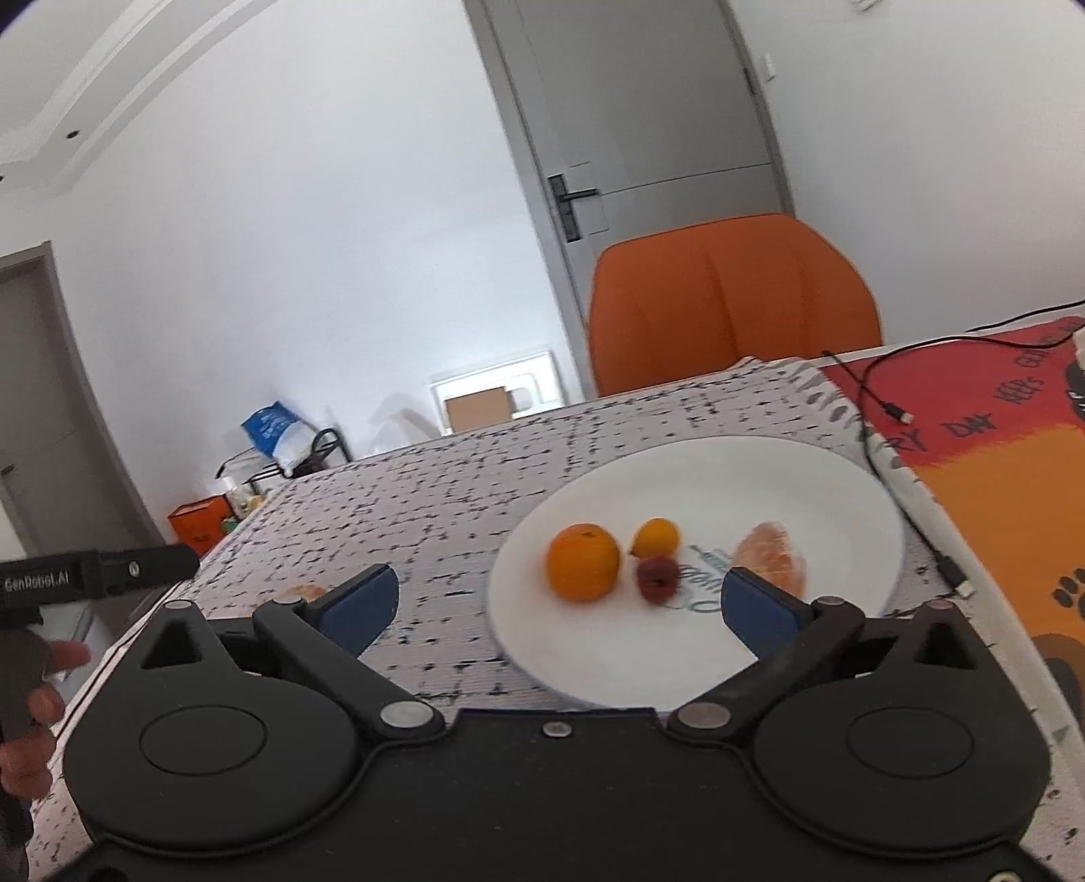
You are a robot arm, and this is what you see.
Q1. which one is shorter in length in real life, the dark red dried fruit seen at (657, 574) or the small orange seen at (582, 555)?
A1. the dark red dried fruit

Q2. Considering the location of the dark red dried fruit seen at (657, 574), what displacement along the camera's left/right, up/down and forward/back would the small orange seen at (582, 555) need to reach it?
A2. 1.4 inches right, 0.3 inches down, 0.4 inches back

Q3. In camera terms, the target is the white plate seen at (616, 650): what left/right, up/down and forward/back move should the small orange seen at (582, 555) make to get there?
A3. 0.6 inches right, 1.6 inches down, 1.0 inches back

